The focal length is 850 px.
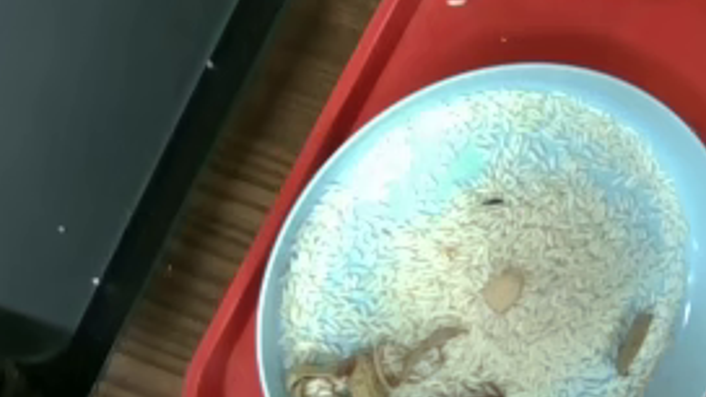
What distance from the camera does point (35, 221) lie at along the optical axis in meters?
0.288

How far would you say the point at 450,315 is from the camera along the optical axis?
0.316m

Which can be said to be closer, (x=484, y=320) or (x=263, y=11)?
(x=263, y=11)

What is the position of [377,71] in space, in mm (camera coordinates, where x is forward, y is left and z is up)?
(286, -9, 44)

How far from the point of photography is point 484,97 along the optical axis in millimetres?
287

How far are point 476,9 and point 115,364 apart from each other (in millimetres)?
176

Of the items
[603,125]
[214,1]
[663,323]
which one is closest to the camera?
[214,1]

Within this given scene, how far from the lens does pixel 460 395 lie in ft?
1.069

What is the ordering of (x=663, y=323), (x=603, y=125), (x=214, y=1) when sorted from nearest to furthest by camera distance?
1. (x=214, y=1)
2. (x=603, y=125)
3. (x=663, y=323)

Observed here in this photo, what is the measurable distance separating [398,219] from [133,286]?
9.2cm

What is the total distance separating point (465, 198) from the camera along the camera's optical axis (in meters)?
0.303

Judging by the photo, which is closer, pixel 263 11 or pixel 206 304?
pixel 263 11

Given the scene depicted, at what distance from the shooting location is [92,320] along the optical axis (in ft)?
0.989

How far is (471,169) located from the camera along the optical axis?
0.299 meters

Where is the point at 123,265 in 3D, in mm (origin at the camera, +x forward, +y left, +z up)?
(297, 76, -22)

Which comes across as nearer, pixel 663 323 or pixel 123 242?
pixel 123 242

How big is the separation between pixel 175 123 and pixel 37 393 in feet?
0.338

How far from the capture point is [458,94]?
0.923 ft

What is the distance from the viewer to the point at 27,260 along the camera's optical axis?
0.292 metres

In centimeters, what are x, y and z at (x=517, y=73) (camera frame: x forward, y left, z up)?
(27.8, -5.6, 4.2)

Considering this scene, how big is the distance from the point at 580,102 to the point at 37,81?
0.595 feet

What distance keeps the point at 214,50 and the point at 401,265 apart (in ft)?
0.327

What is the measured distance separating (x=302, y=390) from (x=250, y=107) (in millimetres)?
102
